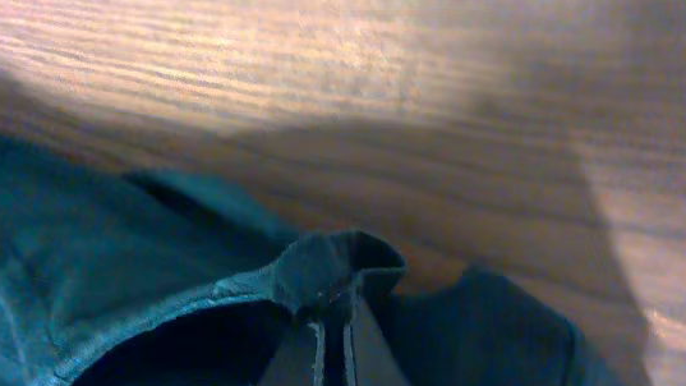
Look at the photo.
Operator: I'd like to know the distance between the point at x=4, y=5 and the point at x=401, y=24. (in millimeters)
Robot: I'd say 251 millimeters.
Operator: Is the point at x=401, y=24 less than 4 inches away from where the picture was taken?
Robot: no
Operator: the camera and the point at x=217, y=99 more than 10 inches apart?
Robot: no
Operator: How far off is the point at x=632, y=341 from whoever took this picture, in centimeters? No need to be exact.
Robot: Around 17 centimeters.
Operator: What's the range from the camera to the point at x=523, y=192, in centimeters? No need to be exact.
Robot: Its depth is about 18 centimeters.
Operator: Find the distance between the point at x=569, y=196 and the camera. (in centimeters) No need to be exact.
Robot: The point at x=569, y=196 sits about 18 centimeters away.
